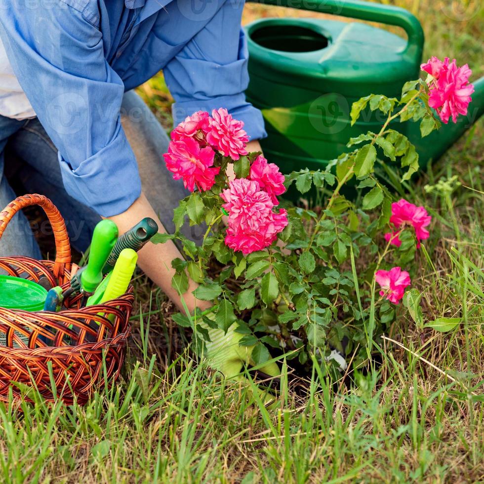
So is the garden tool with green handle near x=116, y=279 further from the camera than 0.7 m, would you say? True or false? True
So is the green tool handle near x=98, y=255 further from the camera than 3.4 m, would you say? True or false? False
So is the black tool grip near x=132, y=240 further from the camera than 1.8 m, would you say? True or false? False
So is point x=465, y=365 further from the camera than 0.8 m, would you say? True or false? True
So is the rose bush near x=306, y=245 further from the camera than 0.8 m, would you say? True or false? True
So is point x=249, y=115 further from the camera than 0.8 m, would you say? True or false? True
